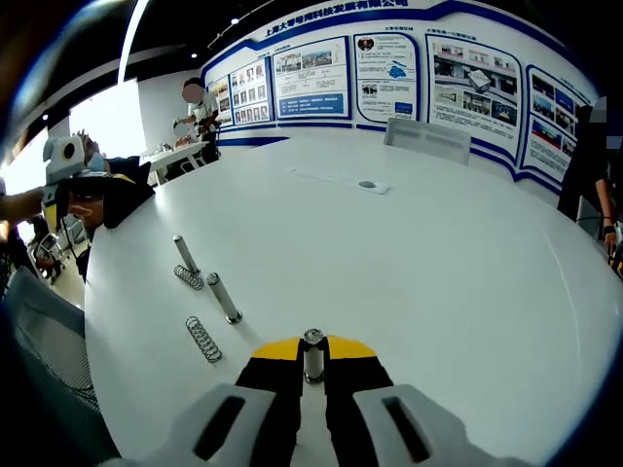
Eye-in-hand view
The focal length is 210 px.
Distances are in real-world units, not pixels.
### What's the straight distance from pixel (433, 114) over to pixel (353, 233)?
Around 193.4 cm, point to point.

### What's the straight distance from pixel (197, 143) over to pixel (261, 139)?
Around 130.9 cm, point to point.

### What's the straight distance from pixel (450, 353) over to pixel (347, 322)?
Around 10.4 cm, point to point.

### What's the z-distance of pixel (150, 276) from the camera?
It's 22.6 cm away.

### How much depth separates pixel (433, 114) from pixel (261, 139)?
154.8 cm, approximately.

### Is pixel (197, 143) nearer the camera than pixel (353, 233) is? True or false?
false

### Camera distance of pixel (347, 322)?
Estimated at 17.6 cm.

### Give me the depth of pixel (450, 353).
About 13.4 cm.

